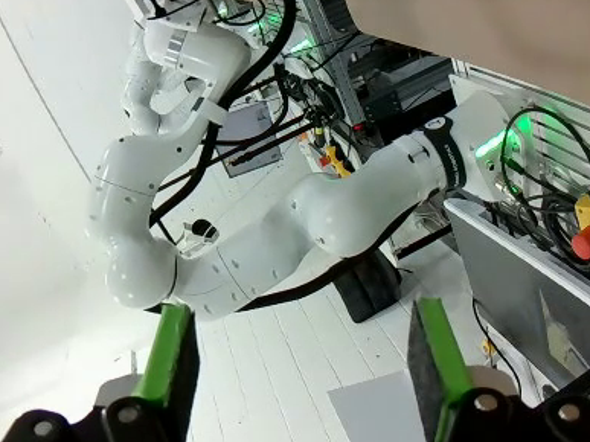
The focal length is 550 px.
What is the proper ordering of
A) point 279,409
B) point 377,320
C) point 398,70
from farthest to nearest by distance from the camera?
point 377,320
point 279,409
point 398,70

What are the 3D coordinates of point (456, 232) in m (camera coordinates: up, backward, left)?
(-0.029, -1.218, -0.366)

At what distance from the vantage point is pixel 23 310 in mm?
4553

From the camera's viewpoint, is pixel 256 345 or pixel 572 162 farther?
pixel 256 345

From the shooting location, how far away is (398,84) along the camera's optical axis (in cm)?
221.3

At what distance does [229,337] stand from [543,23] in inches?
127.02

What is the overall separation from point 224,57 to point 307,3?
3.335 ft

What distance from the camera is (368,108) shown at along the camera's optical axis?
2.104m

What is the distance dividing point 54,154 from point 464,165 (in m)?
3.998

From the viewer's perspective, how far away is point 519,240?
0.986 meters

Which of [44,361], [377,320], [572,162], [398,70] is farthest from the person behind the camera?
[44,361]

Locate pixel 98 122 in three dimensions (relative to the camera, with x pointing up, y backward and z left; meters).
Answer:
(0.774, -4.189, 1.577)

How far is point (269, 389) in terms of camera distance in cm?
306.2

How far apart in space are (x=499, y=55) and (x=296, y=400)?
264.6cm

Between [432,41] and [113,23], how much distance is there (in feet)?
12.343

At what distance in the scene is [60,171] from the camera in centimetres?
424.5

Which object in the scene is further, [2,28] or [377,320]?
[2,28]

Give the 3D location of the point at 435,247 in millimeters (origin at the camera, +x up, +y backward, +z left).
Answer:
(-170, -3332, -863)

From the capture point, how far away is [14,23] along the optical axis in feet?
11.875

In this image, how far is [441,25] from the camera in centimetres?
67.3

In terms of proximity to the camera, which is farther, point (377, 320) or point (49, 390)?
point (49, 390)

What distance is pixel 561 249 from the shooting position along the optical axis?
34.01 inches

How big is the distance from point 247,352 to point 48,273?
2.297 m
